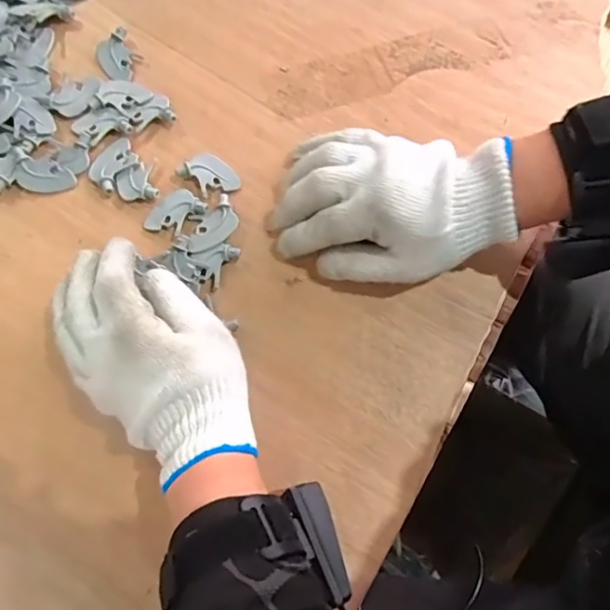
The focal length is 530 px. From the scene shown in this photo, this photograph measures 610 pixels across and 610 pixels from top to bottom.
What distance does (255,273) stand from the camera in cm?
39.7

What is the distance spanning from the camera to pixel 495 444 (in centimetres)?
63.7

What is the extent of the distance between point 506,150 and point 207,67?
25.3 cm

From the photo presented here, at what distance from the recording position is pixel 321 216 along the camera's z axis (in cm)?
36.6

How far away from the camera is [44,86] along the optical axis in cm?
43.1

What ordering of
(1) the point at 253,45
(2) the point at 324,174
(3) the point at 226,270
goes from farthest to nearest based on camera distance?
(1) the point at 253,45 > (3) the point at 226,270 > (2) the point at 324,174

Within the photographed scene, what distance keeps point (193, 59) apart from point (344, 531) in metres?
0.390

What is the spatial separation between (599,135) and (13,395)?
1.390 ft

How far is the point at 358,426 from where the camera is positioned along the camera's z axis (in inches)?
14.57

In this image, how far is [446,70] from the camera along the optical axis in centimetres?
44.0

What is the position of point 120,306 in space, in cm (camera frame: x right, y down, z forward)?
(-11.2, 0.1, 31.9)

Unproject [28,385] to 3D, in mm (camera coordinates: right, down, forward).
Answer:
(-200, 58, 381)

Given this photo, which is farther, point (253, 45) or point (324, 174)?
point (253, 45)

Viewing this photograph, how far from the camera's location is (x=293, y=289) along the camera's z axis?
39.5cm

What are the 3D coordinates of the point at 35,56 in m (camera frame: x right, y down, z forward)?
(-0.225, -0.208, 0.441)

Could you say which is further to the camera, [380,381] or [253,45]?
[253,45]

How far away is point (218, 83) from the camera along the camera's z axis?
43.8cm

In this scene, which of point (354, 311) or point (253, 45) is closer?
point (354, 311)

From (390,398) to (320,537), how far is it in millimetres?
107

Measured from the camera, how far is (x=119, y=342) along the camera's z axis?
1.024 feet

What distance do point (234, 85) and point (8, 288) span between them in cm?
24.1

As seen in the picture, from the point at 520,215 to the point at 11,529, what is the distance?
400 mm

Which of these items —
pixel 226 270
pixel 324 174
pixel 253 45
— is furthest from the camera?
pixel 253 45
